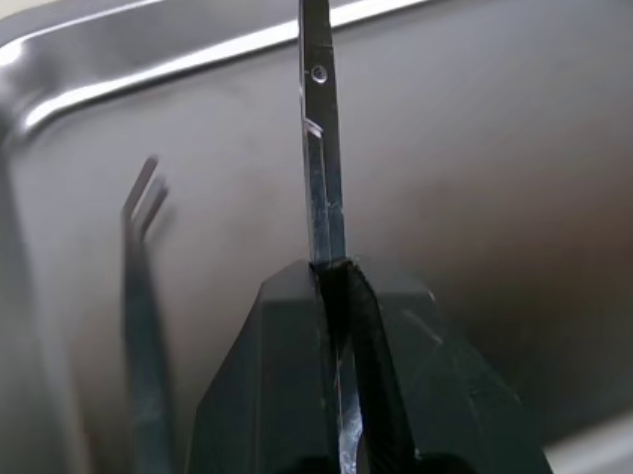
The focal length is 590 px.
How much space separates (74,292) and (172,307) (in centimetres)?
3.1

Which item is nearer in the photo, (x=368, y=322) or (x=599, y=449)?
(x=368, y=322)

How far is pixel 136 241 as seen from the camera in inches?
7.48

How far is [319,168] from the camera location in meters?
0.101

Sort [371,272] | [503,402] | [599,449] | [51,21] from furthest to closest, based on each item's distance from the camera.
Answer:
[51,21], [599,449], [371,272], [503,402]

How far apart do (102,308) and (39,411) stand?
34mm

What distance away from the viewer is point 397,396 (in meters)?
0.065

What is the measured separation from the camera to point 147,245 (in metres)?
0.190

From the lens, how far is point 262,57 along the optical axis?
0.230 meters

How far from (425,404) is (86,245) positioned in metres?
0.151

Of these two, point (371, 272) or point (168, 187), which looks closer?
point (371, 272)

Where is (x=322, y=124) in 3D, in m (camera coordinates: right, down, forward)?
(0.001, -0.020, 0.103)

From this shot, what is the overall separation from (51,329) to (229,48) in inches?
4.95

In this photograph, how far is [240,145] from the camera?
0.690 feet

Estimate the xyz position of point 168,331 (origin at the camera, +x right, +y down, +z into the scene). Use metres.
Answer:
(-0.045, 0.028, 0.176)

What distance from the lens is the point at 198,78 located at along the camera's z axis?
22.4 centimetres

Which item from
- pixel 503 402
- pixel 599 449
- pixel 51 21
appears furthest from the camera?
pixel 51 21

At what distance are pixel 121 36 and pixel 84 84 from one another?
2.3 centimetres

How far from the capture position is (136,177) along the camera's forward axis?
202mm

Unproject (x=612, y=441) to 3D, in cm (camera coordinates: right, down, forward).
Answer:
(8.1, 5.6, 16.8)

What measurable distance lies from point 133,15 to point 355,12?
8.9cm

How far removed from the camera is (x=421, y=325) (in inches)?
2.88

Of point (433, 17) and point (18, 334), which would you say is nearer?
point (18, 334)
